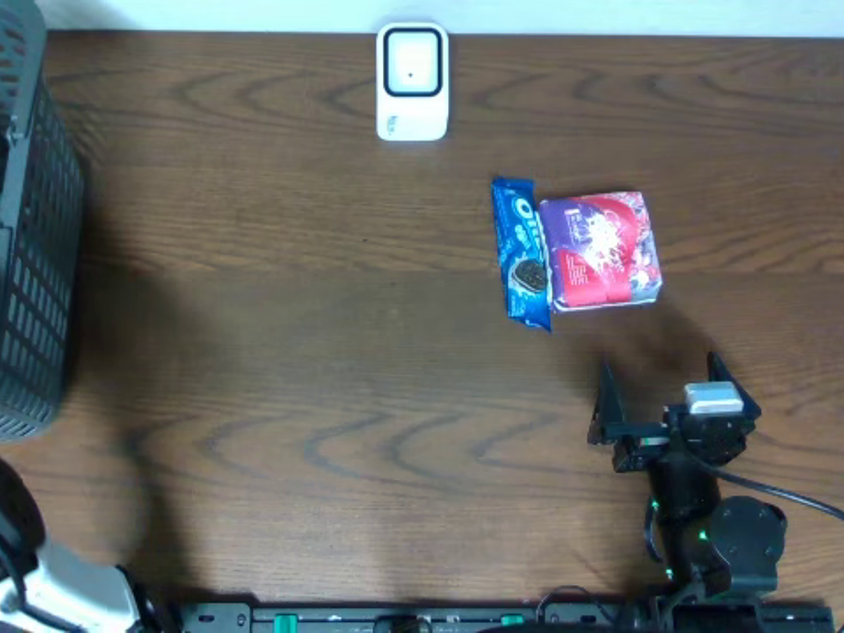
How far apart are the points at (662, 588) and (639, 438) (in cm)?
13.9
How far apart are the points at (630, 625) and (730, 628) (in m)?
0.106
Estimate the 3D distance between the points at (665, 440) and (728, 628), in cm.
15.4
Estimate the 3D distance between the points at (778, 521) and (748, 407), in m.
0.130
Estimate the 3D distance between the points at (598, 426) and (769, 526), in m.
0.158
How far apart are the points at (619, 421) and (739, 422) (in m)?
0.112
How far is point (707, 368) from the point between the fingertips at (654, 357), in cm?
5.0
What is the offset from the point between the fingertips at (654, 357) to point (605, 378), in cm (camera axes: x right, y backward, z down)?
-5.3, 2.2, 1.8
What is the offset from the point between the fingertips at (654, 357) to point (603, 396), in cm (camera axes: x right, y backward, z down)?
-5.9, 3.7, 3.3
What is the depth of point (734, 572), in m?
0.582
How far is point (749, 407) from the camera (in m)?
0.701
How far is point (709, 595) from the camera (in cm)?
62.0
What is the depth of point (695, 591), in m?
0.630
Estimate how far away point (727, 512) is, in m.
0.601
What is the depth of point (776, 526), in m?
0.595
